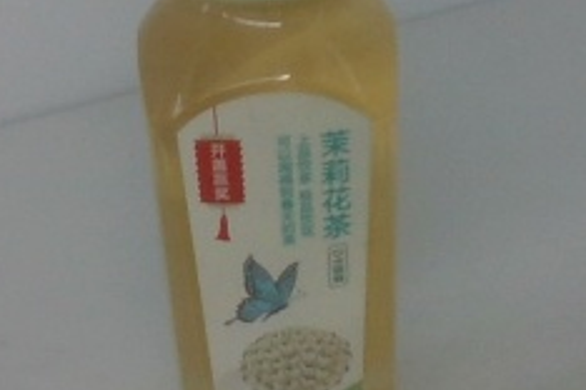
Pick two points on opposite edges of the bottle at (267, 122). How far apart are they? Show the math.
True size ≈ 5.6 cm
Edges: (149, 122), (396, 122)
Size in pixels = 396 - 149 = 247 px
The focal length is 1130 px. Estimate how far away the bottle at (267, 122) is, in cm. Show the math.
Depth = focal length × true size / size in pixels = 1130 × 5.6 / 247 = 25.6 cm
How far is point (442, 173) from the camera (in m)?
0.446
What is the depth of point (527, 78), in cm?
50.4
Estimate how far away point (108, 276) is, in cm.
39.9
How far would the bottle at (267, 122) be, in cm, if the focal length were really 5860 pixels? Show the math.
Depth = focal length × true size / size in pixels = 5860 × 5.6 / 247 = 132.9 cm
